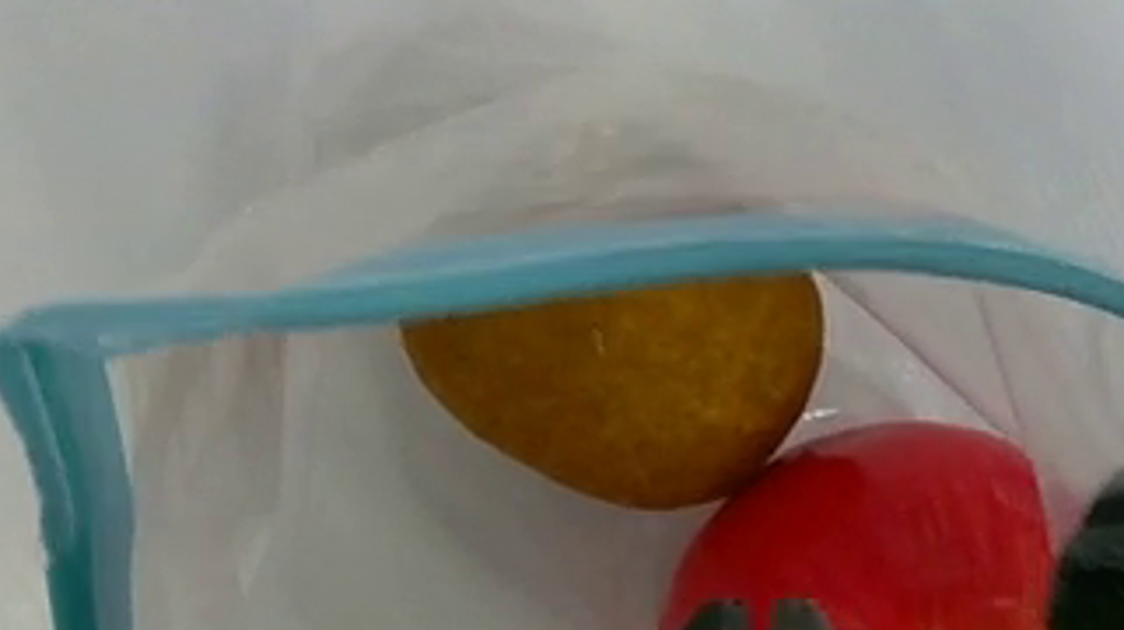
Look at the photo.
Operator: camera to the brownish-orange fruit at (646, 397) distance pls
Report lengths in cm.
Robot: 20.4 cm
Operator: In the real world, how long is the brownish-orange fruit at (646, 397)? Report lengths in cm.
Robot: 5.6 cm
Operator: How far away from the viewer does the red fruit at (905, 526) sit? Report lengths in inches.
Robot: 8.3 in
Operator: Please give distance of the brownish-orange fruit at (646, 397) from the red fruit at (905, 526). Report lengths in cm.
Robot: 4.4 cm
